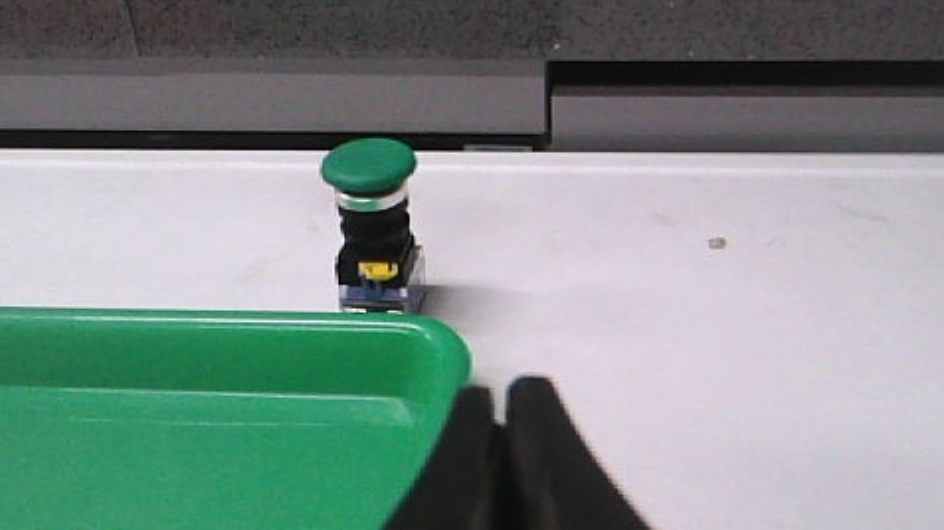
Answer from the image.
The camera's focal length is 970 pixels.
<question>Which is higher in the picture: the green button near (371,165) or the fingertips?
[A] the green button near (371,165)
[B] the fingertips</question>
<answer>A</answer>
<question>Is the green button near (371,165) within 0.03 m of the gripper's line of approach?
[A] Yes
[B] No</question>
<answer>B</answer>
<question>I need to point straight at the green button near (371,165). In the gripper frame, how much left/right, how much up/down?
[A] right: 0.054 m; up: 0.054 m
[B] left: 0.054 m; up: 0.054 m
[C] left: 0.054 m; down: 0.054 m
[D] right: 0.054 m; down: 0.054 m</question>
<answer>C</answer>
